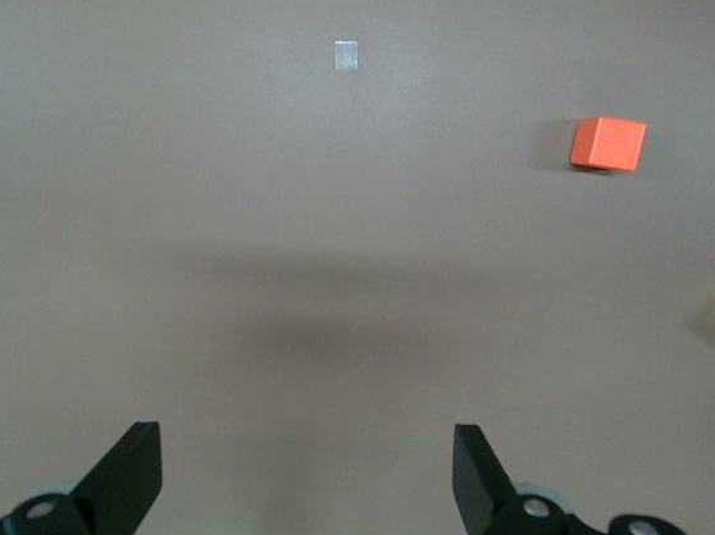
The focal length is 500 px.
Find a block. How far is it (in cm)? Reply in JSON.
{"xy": [609, 141], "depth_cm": 50.2}
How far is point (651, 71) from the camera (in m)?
0.53
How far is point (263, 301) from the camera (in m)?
0.59
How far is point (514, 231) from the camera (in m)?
0.57
